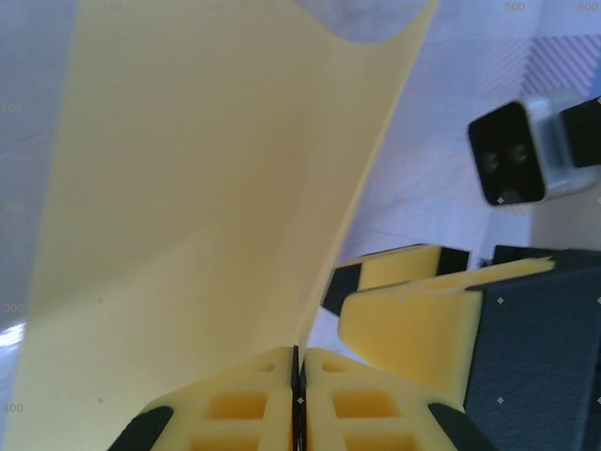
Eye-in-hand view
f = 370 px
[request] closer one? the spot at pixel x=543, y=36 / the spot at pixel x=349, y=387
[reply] spot at pixel x=349, y=387
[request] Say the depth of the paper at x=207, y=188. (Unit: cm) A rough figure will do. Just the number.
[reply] 12
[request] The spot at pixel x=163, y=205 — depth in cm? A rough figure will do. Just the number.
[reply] 11
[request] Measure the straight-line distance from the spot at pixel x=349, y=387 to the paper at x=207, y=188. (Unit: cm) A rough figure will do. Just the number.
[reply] 8
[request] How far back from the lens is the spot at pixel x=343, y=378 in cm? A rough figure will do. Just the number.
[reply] 7
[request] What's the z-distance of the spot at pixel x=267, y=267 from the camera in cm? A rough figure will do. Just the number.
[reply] 16
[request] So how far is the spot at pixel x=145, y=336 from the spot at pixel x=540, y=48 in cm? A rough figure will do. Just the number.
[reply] 62
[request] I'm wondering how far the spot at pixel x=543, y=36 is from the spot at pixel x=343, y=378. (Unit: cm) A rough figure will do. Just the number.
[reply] 62
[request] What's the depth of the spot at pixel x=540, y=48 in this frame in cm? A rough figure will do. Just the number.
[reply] 51
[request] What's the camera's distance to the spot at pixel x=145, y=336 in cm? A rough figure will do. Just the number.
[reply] 12
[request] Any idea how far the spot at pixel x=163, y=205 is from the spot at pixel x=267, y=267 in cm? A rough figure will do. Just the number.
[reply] 6
